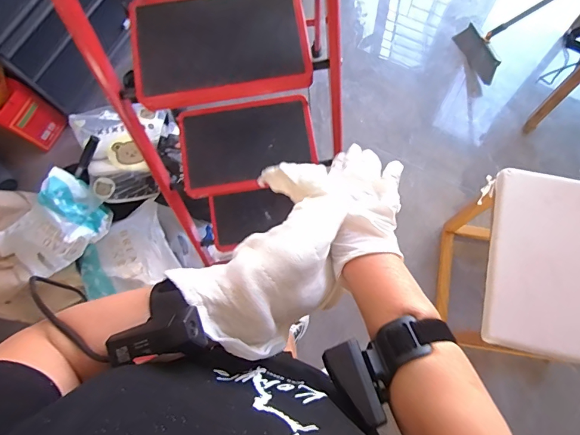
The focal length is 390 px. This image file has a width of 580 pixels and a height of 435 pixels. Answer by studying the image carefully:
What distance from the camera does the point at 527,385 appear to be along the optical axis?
1133 mm

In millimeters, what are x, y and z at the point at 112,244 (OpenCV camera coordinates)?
(-517, 81, 1190)

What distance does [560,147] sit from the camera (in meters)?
1.352

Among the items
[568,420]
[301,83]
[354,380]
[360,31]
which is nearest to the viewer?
[354,380]

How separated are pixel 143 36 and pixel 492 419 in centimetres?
73.9

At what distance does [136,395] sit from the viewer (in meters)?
0.251

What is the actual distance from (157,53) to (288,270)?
53.3cm

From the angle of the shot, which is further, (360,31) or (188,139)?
(360,31)

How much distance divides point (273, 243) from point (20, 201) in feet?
3.871

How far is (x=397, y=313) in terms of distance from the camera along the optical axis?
1.064 ft

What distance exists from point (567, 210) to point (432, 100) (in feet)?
2.616

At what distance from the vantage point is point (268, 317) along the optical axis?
329 mm

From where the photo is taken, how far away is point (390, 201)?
1.275ft

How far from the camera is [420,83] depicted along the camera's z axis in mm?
1493

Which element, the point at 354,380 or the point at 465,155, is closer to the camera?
the point at 354,380

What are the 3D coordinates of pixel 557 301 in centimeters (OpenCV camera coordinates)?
(54.3, 17.1, 75.8)

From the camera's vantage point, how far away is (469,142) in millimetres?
1389

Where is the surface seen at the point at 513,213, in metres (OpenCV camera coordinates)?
(0.485, -0.008, 0.817)

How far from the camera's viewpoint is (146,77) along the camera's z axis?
69.1cm

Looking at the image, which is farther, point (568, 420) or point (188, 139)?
point (568, 420)

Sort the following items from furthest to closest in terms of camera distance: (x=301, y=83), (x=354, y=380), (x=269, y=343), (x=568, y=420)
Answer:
(x=568, y=420) → (x=301, y=83) → (x=269, y=343) → (x=354, y=380)

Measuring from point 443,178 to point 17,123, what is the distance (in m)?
1.403

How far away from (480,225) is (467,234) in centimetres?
4.7
